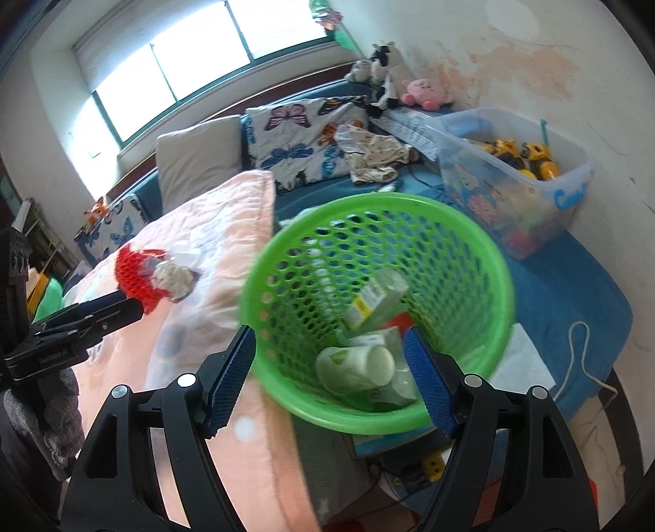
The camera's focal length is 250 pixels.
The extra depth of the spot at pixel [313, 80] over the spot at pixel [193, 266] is 35.2 inches.
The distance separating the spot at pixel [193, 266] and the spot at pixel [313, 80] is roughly 57.0 inches.
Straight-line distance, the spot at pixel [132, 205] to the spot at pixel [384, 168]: 53.8 inches.
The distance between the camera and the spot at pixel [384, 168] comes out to 35.4 inches.
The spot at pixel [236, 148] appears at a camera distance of 43.0 inches.
